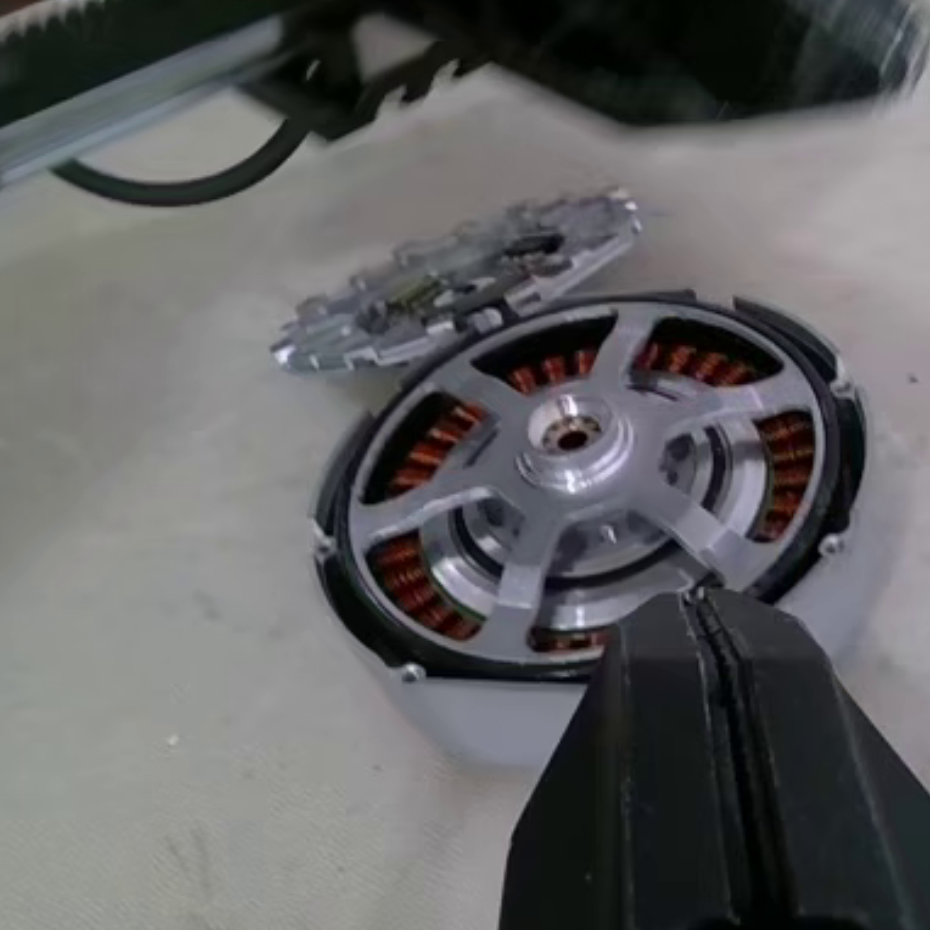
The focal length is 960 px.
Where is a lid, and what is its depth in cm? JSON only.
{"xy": [461, 273], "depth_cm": 19.3}
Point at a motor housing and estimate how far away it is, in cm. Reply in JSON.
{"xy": [583, 517], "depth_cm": 14.1}
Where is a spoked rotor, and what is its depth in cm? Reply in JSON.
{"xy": [568, 439], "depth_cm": 15.9}
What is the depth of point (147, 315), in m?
0.256
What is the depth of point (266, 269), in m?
0.256
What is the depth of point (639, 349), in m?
0.165
